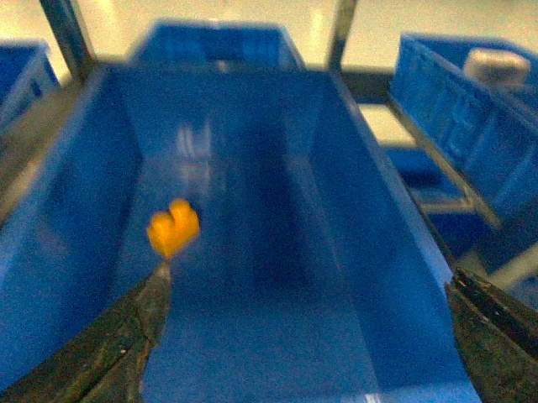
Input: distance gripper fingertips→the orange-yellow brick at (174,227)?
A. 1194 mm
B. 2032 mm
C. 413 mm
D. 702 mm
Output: C. 413 mm
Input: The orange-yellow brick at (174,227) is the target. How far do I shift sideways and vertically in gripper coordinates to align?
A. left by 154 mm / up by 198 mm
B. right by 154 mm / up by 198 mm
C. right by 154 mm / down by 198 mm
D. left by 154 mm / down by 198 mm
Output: D. left by 154 mm / down by 198 mm
